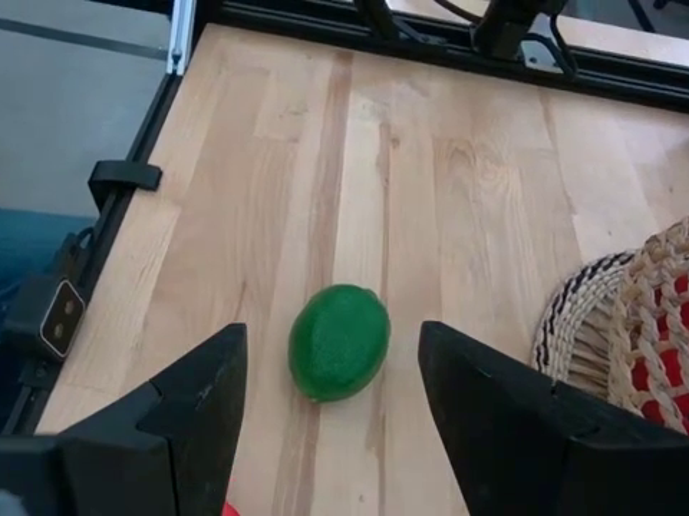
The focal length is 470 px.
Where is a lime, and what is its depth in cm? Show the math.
Position in the image: (339, 341)
Edges: (339, 284), (339, 399)
Span in the image = 399 - 284 = 115 px
Physical span: about 7.7 cm
Depth = focal length * physical span / span in the image = 470 * 7.7 / 115 = 31.5 cm
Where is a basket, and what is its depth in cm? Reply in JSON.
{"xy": [673, 323], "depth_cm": 25.3}
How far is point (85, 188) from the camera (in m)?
1.41
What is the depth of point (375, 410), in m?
0.33
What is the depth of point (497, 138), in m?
0.51
